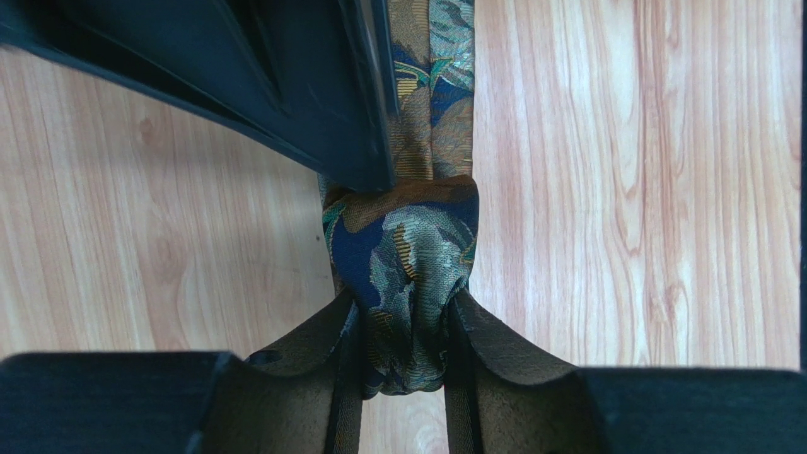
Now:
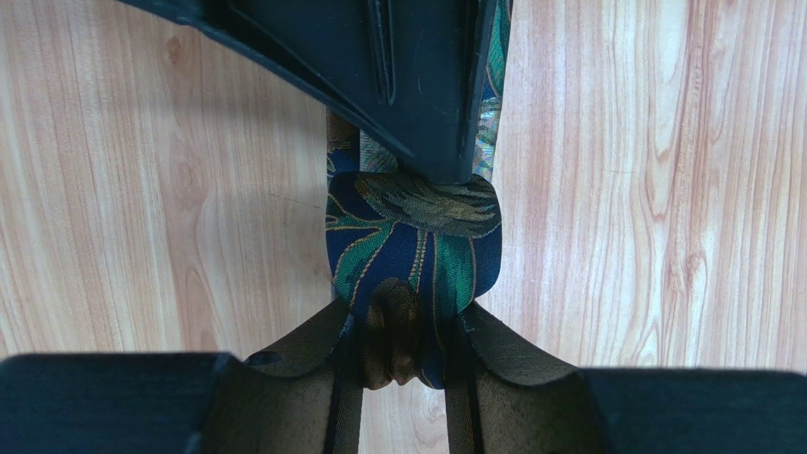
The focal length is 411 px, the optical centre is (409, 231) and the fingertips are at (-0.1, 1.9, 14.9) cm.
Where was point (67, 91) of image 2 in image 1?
[43, 178]
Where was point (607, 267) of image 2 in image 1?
[589, 305]
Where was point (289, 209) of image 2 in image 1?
[269, 274]
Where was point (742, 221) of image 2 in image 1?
[715, 249]
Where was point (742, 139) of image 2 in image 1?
[704, 170]
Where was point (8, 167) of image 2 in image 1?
out of view
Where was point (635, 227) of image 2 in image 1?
[612, 264]
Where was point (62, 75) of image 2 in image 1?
[38, 162]
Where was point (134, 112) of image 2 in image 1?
[110, 193]
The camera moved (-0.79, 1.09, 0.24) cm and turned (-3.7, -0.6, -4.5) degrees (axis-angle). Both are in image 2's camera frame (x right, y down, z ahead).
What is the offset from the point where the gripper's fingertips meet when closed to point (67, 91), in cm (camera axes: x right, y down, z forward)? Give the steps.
Same point in image 1: (43, 178)
Lens distortion: small
With the camera's turn undone = (43, 178) rotated by (3.7, 0.6, 4.5) degrees = (52, 123)
Parallax in y = 123 - 91 = 32 px
Pixels from centre = 123 - 231 = -108 px
Depth = (focal length * move down - pixels from centre * move ahead) / parallax = (411 * 1.09 - (-108) * 0.24) / 32 = (447.99 - (-25.92)) / 32 = 473.91 / 32 = 14.8 cm
Right of the camera ≈ -12.5 cm
Down from the camera ≈ -5.1 cm
Offset = (right, down, depth) - fingertips = (-12.5, -5.1, 14.8) - (-0.1, 1.9, 14.9) = (-12.4, -7.0, -0.1) cm
Is that point where the fingertips would close? no
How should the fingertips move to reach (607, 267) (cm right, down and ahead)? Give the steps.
Same point in image 1: (589, 305)
Lens distortion: small
With the camera's turn undone = (589, 305) rotated by (3.7, 0.6, 4.5) degrees = (587, 292)
Parallax in y = 292 - 267 = 25 px
Pixels from centre = 292 - 231 = 61 px
Depth = (focal length * move down - pixels from centre * move ahead) / parallax = (411 * 1.09 - 61 * 0.24) / 25 = (447.99 - 14.64) / 25 = 433.35 / 25 = 17.3 cm
Right of the camera = (x - centre x) * depth / focal length = (607 - 409) * 17.3 / 411 = 8.3 cm
Down from the camera = (y - centre y) * depth / focal length = (267 - 231) * 17.3 / 411 = 1.5 cm
Offset = (right, down, depth) - fingertips = (8.3, 1.5, 17.3) - (-0.1, 1.9, 14.9) = (8.4, -0.4, 2.4) cm
Is that point where the fingertips would close? no
